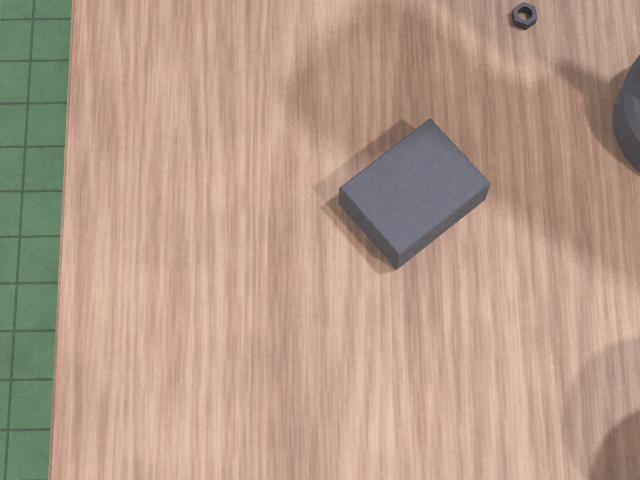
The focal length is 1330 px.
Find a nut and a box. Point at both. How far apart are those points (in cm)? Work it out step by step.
Nut: at (524, 9), depth ≈ 75.2 cm
Box: at (413, 193), depth ≈ 69.2 cm
Gap in the image plane ≈ 12.6 cm
Depth gap = 75.2 − 69.2 = 6.0 cm
Distance = √(gap in the image plane² + depth gap²) = √(12.6² + 6.0²) = 14.0 cm
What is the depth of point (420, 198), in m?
0.691
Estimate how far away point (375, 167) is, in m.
0.697
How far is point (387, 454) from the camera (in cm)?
67.4
